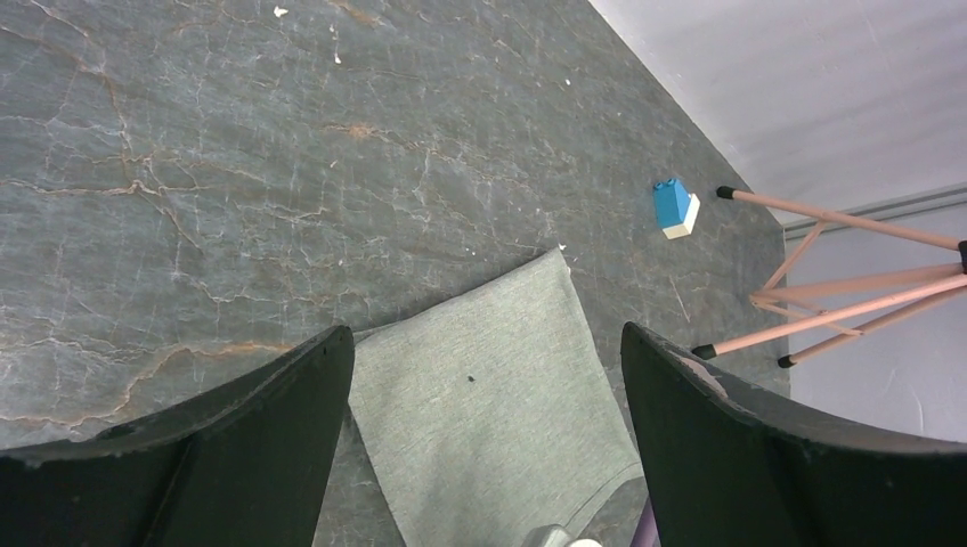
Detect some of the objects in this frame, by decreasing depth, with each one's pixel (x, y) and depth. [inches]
1. blue and white block: [677, 210], 24.5 in
2. gray cloth: [489, 415], 15.9 in

